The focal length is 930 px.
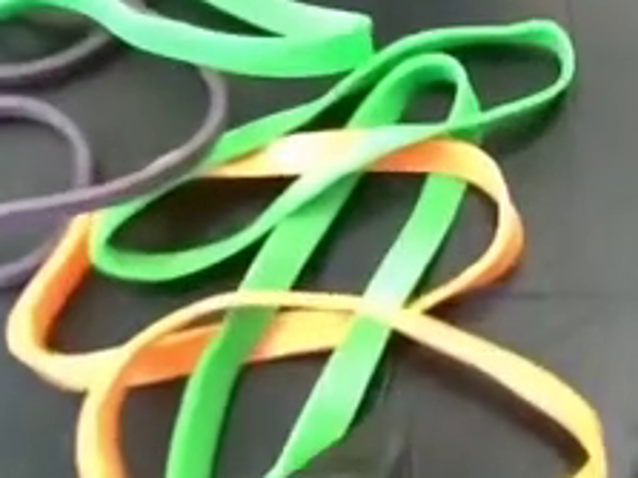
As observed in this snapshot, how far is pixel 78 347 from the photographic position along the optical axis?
0.480 ft

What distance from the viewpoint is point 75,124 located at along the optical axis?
0.531 feet

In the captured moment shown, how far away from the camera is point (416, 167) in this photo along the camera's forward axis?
0.146 m

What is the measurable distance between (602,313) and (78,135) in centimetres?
8.8

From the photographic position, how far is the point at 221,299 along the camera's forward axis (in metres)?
0.140

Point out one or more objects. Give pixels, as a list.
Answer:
- tangled bands [278, 290]

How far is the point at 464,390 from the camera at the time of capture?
0.440ft

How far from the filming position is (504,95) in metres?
0.152

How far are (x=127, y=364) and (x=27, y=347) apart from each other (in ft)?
0.050

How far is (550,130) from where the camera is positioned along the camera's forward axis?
149 mm

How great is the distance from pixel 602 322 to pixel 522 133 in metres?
0.034

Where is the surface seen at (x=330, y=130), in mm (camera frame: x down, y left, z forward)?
(-18, -2, 154)

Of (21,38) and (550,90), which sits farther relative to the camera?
(21,38)

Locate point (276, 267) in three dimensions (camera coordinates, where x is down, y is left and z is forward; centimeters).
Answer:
(0.4, 0.6, 14.0)

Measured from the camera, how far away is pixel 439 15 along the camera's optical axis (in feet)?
0.526

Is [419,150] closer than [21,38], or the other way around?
[419,150]

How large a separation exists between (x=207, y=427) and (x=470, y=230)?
49 mm

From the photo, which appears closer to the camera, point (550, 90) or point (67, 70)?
point (550, 90)
